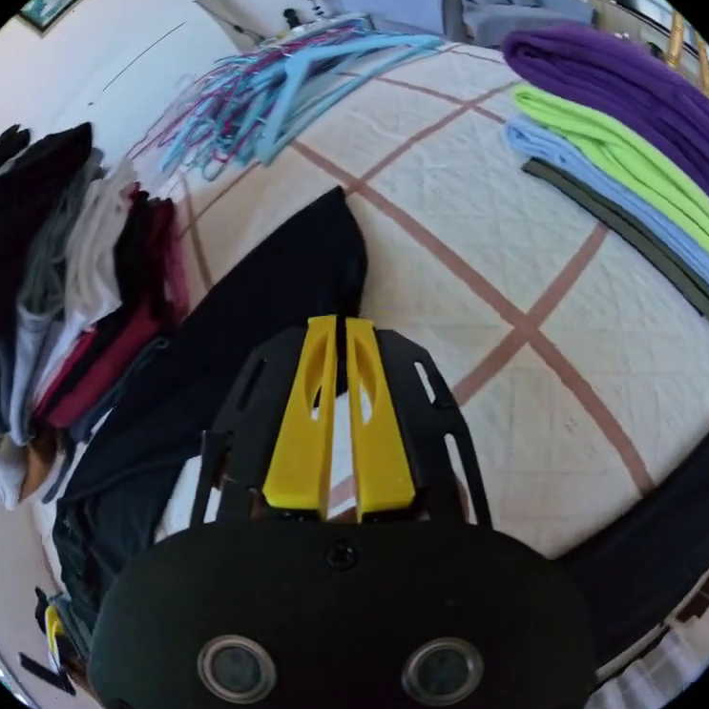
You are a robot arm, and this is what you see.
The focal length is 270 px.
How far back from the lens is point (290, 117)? Around 29.7cm.
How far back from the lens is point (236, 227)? Around 27.1cm.
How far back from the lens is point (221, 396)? Around 21.0cm.
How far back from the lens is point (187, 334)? Around 23.0cm.
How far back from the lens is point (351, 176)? Around 23.3cm.
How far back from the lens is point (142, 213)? Around 24.3cm.
